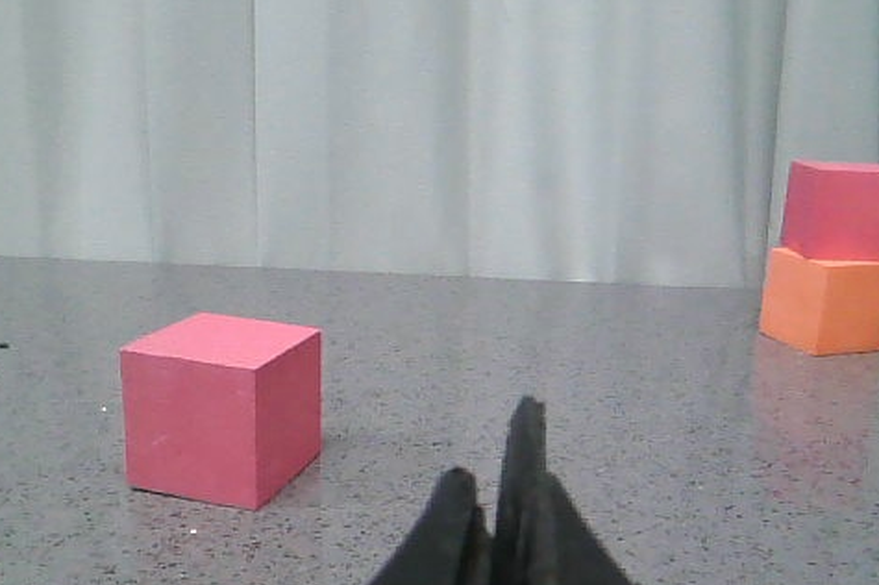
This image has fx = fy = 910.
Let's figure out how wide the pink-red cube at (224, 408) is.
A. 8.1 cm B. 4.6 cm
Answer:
A
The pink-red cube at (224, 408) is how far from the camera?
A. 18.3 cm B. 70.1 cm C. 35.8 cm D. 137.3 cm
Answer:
C
